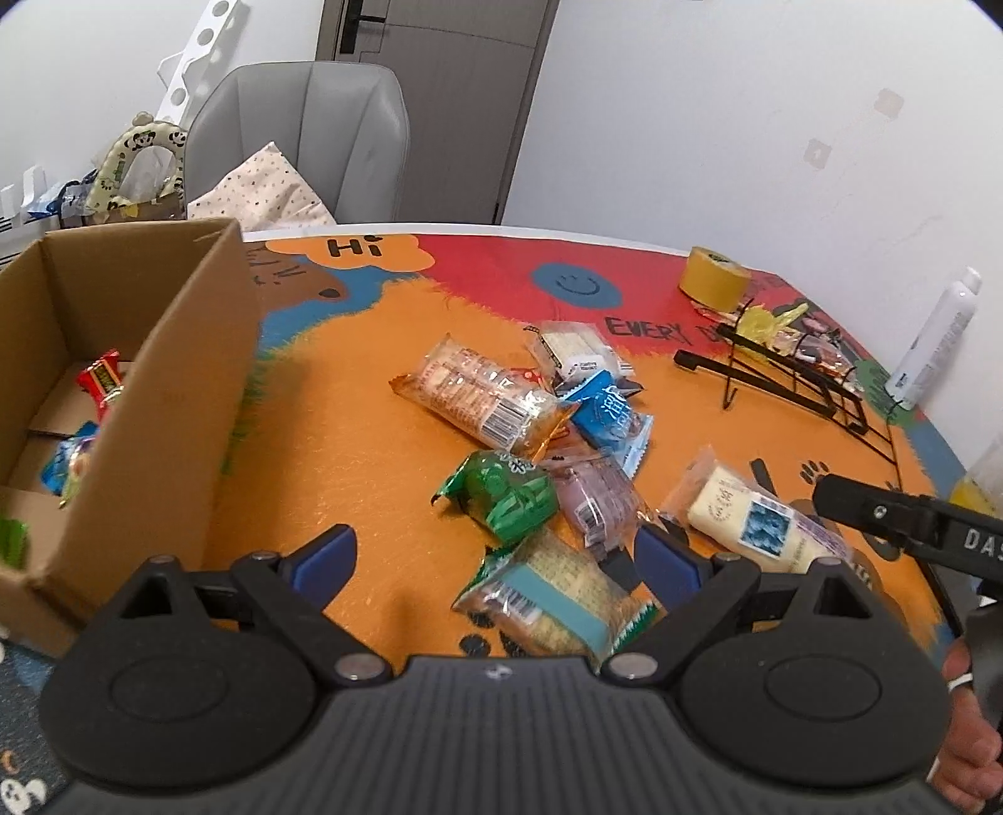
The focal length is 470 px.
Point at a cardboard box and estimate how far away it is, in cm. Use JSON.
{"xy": [165, 295], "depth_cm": 21.6}
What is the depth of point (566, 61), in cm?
133.7
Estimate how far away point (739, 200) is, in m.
0.837
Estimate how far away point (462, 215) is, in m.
1.946
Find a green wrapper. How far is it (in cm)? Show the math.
Location: (506, 493)
Opposite edges: (459, 468), (543, 522)
Apparent span = √((543 − 459)² + (522 − 468)²) = 100 px
Real span ≈ 4.6 cm
Distance from the camera = focal length × real span ÷ apparent span = 470 × 4.6 ÷ 100 = 21.6 cm
